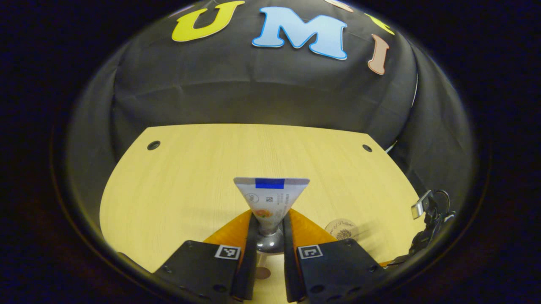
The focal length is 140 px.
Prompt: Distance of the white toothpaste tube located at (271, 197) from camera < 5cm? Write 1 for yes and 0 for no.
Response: 0

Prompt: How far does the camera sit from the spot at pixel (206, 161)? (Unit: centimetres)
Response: 39.9cm

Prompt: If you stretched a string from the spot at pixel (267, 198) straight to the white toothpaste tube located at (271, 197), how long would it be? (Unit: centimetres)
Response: 0.3cm

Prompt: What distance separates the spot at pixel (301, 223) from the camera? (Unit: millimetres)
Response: 104mm

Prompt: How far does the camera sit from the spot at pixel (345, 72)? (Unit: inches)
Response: 18.4in

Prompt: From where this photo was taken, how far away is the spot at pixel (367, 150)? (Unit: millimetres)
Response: 564mm

